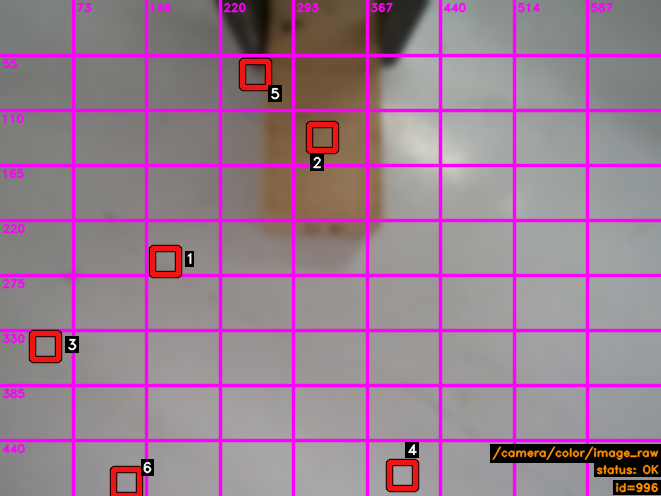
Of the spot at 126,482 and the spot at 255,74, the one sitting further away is the spot at 255,74.
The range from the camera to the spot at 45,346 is 79 millimetres.
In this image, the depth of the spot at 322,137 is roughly 81 millimetres.
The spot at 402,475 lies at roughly 83 millimetres from the camera.
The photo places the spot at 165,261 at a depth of 86 millimetres.
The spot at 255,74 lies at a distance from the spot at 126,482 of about 90 millimetres.
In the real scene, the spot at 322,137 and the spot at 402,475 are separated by 69 millimetres, point to point.
